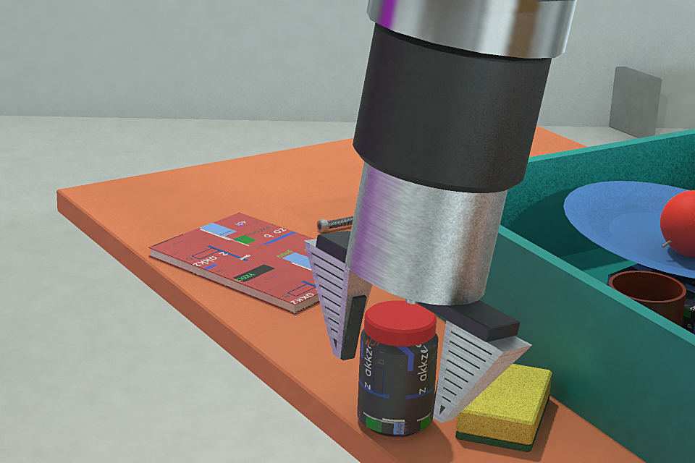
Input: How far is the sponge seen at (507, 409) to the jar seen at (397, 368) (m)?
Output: Straight line: 0.10 m.
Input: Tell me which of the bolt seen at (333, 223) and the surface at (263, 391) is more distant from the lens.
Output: Farther: the surface at (263, 391)
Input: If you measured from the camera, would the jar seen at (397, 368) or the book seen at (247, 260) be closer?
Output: The closer one is the jar.
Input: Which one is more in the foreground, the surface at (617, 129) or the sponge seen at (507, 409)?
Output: Should be the sponge seen at (507, 409).
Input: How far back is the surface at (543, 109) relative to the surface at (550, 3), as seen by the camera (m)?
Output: Something like 4.03 m.
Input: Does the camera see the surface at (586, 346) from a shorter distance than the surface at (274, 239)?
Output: Yes.
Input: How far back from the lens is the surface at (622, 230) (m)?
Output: I'd say 1.32 m.
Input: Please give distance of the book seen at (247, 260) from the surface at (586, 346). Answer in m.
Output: About 0.42 m, straight-line.
